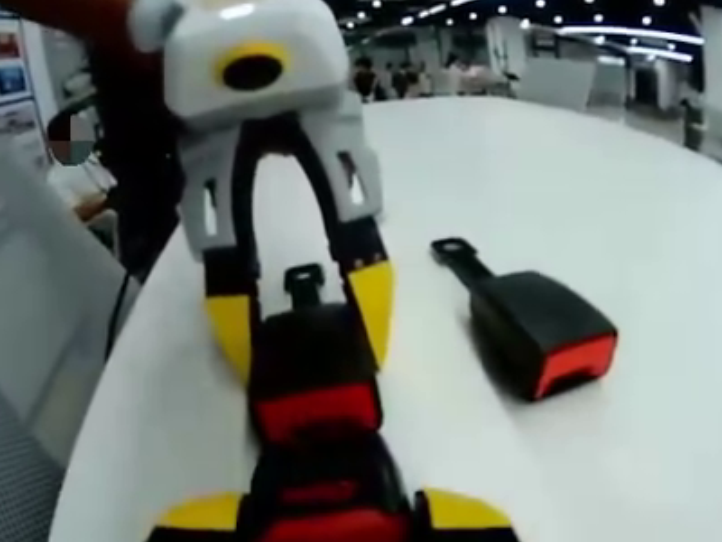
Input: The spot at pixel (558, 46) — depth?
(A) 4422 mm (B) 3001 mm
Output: (A)
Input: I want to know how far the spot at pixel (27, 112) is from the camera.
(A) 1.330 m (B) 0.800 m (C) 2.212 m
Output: (A)
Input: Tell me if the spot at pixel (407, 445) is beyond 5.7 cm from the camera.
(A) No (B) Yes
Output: (B)
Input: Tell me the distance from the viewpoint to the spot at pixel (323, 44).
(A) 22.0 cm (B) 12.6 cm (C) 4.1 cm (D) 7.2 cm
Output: (B)
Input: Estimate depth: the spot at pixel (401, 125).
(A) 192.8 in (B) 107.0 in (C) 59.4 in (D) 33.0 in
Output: (D)
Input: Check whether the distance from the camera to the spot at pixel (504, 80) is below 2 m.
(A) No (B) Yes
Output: (A)
